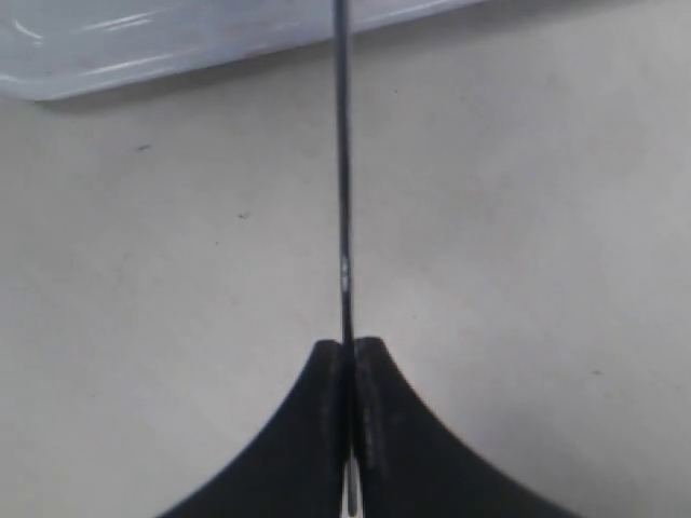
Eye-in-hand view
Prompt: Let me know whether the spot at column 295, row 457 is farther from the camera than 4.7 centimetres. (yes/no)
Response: yes

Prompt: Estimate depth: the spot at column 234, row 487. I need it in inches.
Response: 2.6

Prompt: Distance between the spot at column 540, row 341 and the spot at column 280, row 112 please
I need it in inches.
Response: 4.7

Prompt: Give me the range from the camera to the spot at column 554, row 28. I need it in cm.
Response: 16.7

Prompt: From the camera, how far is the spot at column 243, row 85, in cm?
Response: 17.3

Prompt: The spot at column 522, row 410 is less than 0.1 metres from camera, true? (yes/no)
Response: no

